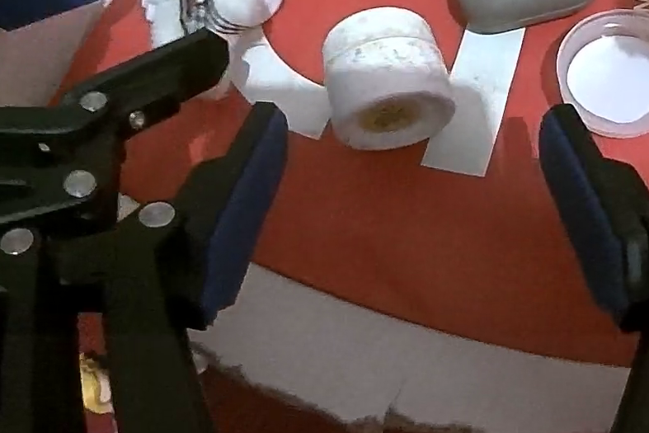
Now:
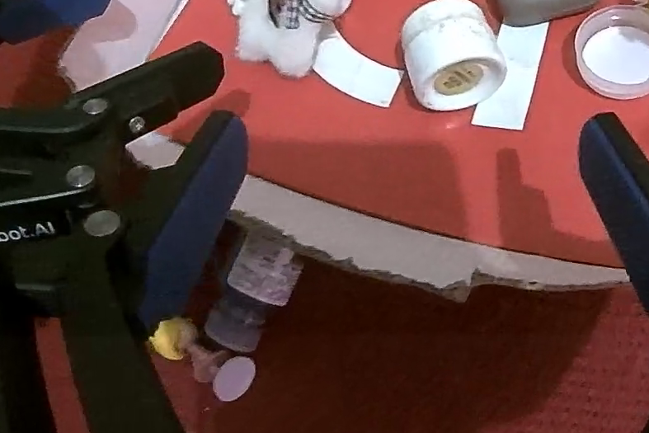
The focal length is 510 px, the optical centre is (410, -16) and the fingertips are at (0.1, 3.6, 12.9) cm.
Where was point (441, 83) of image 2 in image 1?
[370, 121]
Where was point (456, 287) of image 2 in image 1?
[366, 423]
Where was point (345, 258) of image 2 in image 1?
[234, 365]
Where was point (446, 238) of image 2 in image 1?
[381, 317]
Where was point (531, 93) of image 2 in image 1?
[499, 126]
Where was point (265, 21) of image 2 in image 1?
[178, 29]
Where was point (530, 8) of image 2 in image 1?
[501, 11]
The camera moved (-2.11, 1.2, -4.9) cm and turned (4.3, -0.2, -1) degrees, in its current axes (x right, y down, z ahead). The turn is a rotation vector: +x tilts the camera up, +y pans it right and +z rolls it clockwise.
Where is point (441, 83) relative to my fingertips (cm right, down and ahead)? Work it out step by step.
Match in image 1: (370, 121)
Lens distortion: small
With the camera's turn undone = (370, 121) rotated by (-4.3, 0.2, 1) degrees = (368, 162)
Disparity in y = 162 - 83 = 79 px
Pixels from centre = 162 - (-16) = 178 px
Depth = (focal length × move down - pixels from centre × move ahead) / disparity = (510 × 1.2 - 178 × (-4.9)) / 79 = (612 - (-872.2)) / 79 = 1484.2 / 79 = 18.8 cm
Right of the camera = (x - centre x) × depth / focal length = (441 - 410) × 18.8 / 510 = 1.1 cm
Down from the camera = (y - centre y) × depth / focal length = (83 - (-16)) × 18.8 / 510 = 3.6 cm
Offset = (right, down, depth) - fingertips = (1.1, 3.6, 18.8) - (0.1, 3.6, 12.9) = (1.0, 0.0, 5.9) cm
Would the fingertips close on that exact spot? no
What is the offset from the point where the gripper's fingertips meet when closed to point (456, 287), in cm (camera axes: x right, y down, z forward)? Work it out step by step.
Match in image 1: (366, 423)
Lens distortion: too large to triangulate
Depth ≈ 11.3 cm
Right of the camera ≈ 1.2 cm
Down from the camera ≈ 7.7 cm
Offset = (right, down, depth) - fingertips = (1.2, 7.7, 11.3) - (0.1, 3.6, 12.9) = (1.1, 4.1, -1.6) cm
Would the fingertips close on that exact spot? no
